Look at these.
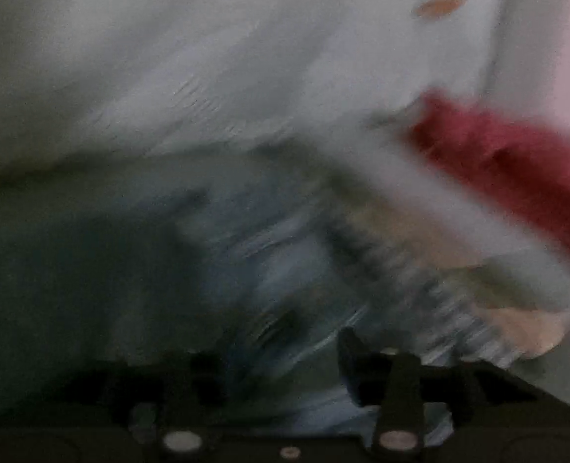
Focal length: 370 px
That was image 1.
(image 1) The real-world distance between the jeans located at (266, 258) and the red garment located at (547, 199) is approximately 20.5 cm.
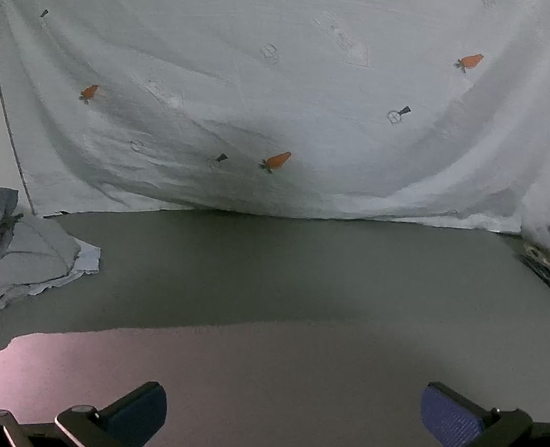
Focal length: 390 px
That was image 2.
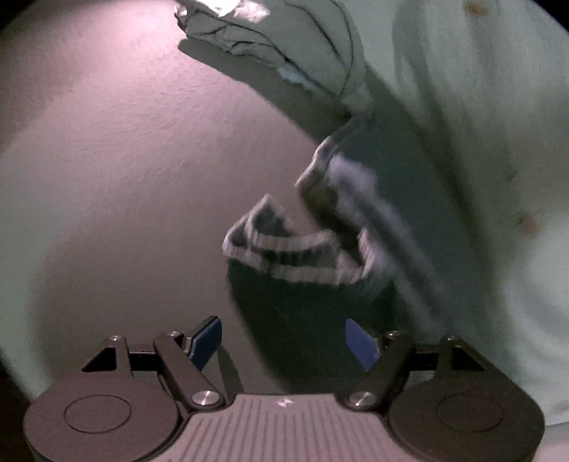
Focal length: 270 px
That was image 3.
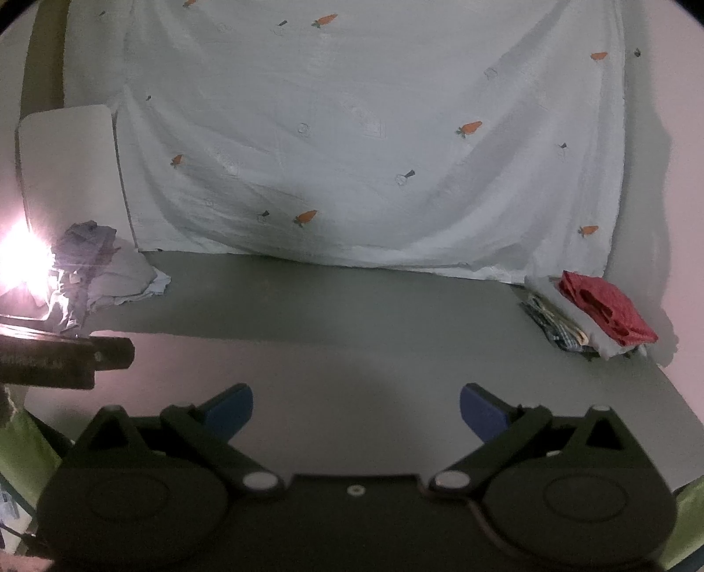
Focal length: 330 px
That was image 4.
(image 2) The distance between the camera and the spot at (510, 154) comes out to 81.8 cm.
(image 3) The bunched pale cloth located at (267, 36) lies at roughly 22.1 cm from the camera.
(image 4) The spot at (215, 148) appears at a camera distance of 79.6 cm.
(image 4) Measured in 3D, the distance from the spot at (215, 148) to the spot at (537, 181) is 89.8 cm.
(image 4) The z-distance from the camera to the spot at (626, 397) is 48.7 cm.
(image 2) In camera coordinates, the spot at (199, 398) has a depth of 41.6 cm.
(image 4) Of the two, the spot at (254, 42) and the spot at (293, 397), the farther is the spot at (254, 42).
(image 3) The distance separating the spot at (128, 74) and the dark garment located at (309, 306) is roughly 24.2 cm.
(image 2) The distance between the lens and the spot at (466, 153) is 83.6 cm.
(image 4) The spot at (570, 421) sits 7.4 cm from the camera.
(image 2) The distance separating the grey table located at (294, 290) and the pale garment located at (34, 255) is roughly 48.6 cm.
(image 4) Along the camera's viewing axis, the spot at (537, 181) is 74.2 cm out.
